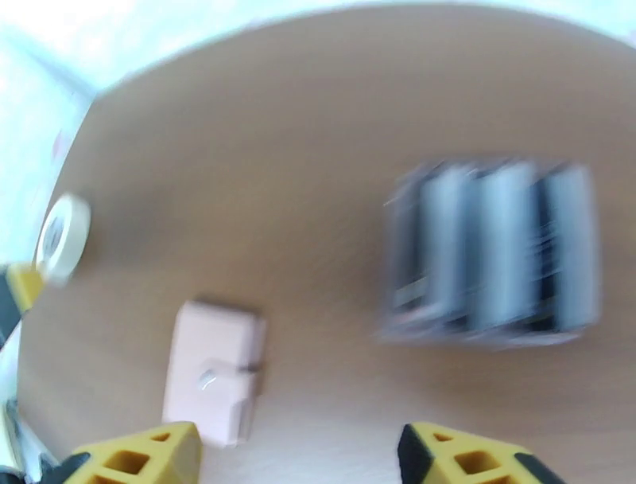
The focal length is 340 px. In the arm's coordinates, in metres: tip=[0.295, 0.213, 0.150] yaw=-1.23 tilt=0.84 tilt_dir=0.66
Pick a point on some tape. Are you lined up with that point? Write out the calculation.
Tape: pixel (67, 224)
Going straight down, the gripper lands at: (384, 392)
Gap right in the picture ≈ -0.394 m
Gap up in the picture ≈ 0.182 m
Picture right, in the arm's axes = (cos(yaw), sin(yaw)) = (cos(-1.23), sin(-1.23)) = (0.334, -0.942)
Picture up, in the arm's axes = (-sin(yaw), cos(yaw)) = (0.942, 0.334)
Move = gap right × picture right + gap up × picture up = -0.394 × (0.334, -0.942) + 0.182 × (0.942, 0.334) = (0.040, 0.432) m
New position = tip + move = (0.295, 0.213) + (0.040, 0.432) = (0.335, 0.645) m
Distance to move = √(0.040² + 0.432²) = 0.434 m
Lined up (within 0.02 m)? 0.434 ≥ 0.02, so no
